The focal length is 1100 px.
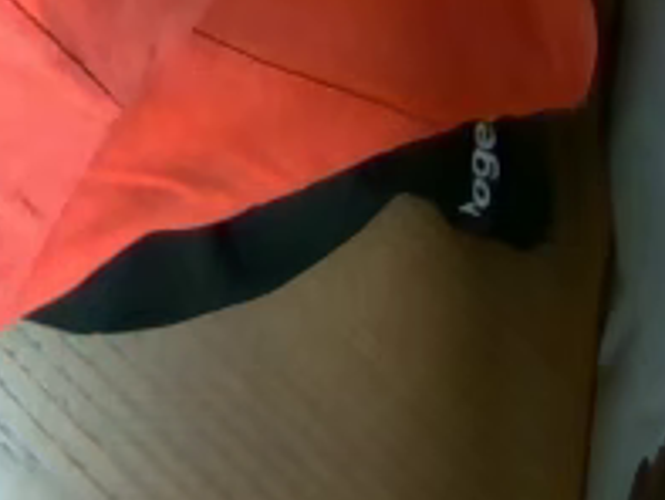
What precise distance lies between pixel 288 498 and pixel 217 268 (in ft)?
0.225

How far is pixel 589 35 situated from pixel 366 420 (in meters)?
0.113

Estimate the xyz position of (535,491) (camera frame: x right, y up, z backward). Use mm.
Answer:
(51, -63, -316)

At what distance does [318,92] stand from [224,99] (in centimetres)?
2.2

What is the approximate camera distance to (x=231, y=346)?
29.0cm

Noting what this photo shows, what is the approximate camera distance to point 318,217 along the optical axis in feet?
0.917

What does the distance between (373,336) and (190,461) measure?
0.058 meters

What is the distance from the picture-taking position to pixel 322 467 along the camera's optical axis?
301mm

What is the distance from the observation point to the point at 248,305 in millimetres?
290

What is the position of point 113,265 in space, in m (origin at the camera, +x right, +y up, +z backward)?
(-0.052, -0.004, -0.259)

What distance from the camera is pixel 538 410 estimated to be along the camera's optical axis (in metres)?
0.313

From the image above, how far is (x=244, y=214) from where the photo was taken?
268 mm

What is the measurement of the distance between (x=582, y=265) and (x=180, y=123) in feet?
0.395

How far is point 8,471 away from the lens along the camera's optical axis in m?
0.281

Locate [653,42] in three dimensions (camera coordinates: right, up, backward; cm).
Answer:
(8.3, 5.5, -30.4)

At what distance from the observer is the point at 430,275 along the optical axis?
0.300m

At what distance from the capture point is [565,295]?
0.310 m

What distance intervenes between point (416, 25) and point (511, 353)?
0.319ft
